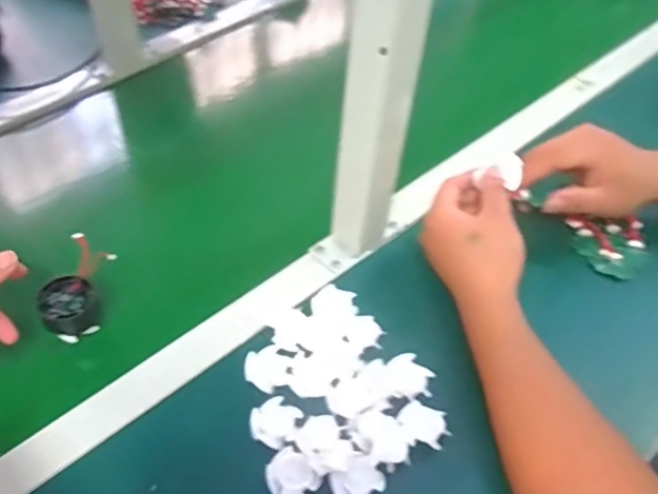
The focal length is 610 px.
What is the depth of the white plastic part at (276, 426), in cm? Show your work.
Endpoints: (282, 397), (257, 441)
True size ≈ 4.2 cm
Size in the image = √((282 − 257)² + (441 − 397)²) = 51 px
Depth = focal length × true size / size in the image = 610 × 4.2 / 51 = 50.2 cm
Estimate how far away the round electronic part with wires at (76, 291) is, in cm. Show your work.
Endpoints: (107, 252), (57, 338)
True size ≈ 9.2 cm
Size in the image = √((107 − 57)² + (338 − 252)²) = 99 px
Depth = focal length × true size / size in the image = 610 × 9.2 / 99 = 56.7 cm
